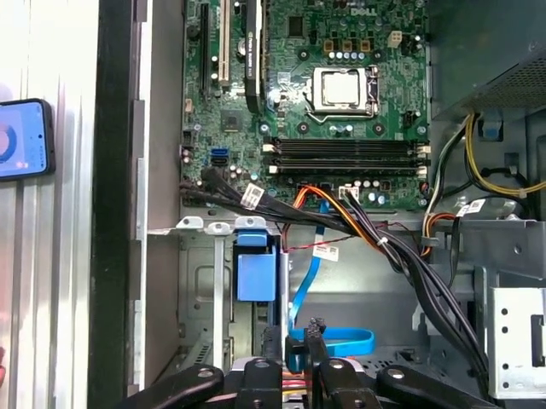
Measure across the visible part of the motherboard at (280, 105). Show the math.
Actual size ≈ 24.3 cm
Edge pixels: (182, 105), (426, 105)
Size in pixels = 426 − 182 = 244 px
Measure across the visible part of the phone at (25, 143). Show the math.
Actual size ≈ 7.8 cm
Edge pixels: (23, 100), (28, 177)
Size in pixels = √((28 − 23)² + (177 − 100)²) = 77 px
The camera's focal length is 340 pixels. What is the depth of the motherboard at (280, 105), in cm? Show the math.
Distance = focal length × actual size ÷ size in pixels = 340 × 24.3 ÷ 244 = 33.9 cm
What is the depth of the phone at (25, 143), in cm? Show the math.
Distance = focal length × actual size ÷ size in pixels = 340 × 7.8 ÷ 77 = 34.4 cm
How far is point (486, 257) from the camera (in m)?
0.243
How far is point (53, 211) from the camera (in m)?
0.348
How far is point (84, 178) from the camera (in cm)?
34.9
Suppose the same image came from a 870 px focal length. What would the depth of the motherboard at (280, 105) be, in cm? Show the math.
Distance = focal length × actual size ÷ size in pixels = 870 × 24.3 ÷ 244 = 86.6 cm
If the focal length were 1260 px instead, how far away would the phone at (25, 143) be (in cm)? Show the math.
Distance = focal length × actual size ÷ size in pixels = 1260 × 7.8 ÷ 77 = 127.6 cm
